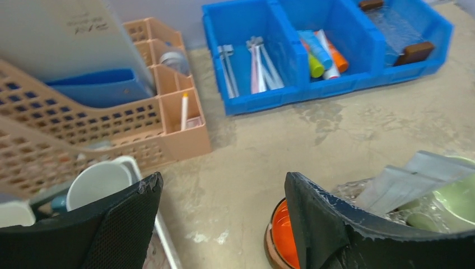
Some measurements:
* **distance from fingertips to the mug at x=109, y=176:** 25.4cm
